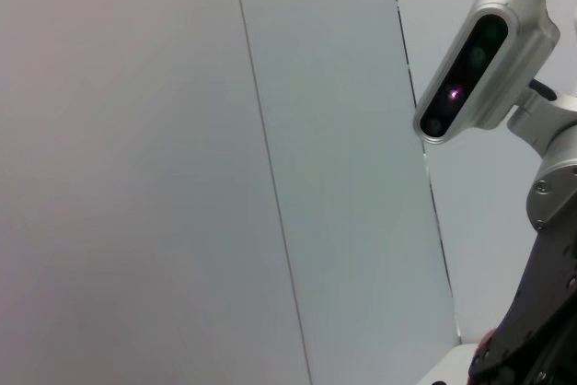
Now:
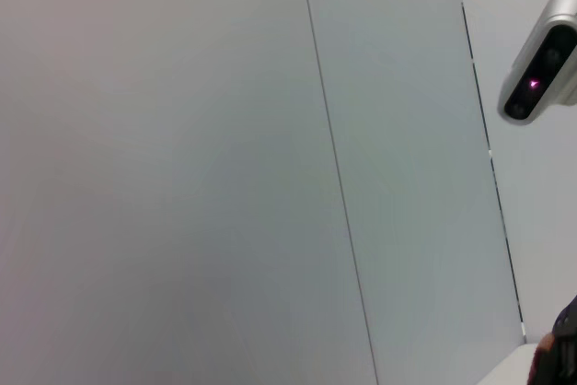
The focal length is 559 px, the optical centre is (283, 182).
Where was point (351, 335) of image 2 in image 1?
[287, 345]
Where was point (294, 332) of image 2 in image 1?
[225, 346]
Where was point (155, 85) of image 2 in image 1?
[70, 86]
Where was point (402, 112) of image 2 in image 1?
[338, 116]
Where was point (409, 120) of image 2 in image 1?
[344, 123]
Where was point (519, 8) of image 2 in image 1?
[451, 14]
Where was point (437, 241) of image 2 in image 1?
[373, 245]
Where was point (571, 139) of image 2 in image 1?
[501, 143]
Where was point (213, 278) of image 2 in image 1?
[137, 293]
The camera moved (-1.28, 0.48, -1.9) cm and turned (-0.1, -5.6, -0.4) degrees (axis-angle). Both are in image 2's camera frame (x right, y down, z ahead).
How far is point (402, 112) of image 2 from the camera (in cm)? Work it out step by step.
Same point in image 1: (338, 116)
Lens distortion: small
Corrected for the turn = (338, 116) rotated by (0.1, 5.6, 0.4) degrees = (394, 115)
Shift in x = 394 - 402 = -8 px, too small to triangulate
Depth by eye ≈ 70.7 cm
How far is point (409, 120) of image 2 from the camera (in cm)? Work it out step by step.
Same point in image 1: (344, 123)
Lens distortion: small
Corrected for the turn = (344, 123) rotated by (0.1, 5.6, 0.4) degrees = (401, 122)
Shift in x = 401 - 409 = -8 px, too small to triangulate
Depth by eye ≈ 71.6 cm
